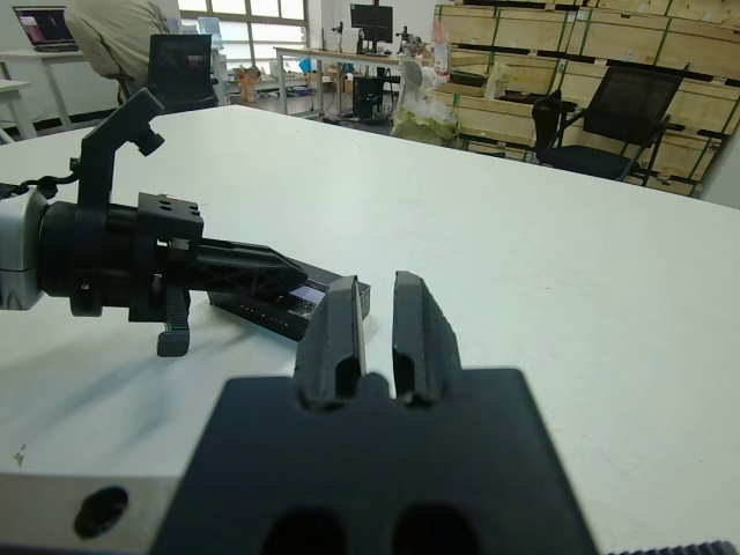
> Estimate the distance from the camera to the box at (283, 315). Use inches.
roughly 9.1 inches
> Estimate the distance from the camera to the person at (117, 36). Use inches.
roughly 68.7 inches
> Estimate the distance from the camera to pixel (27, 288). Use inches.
roughly 6.4 inches
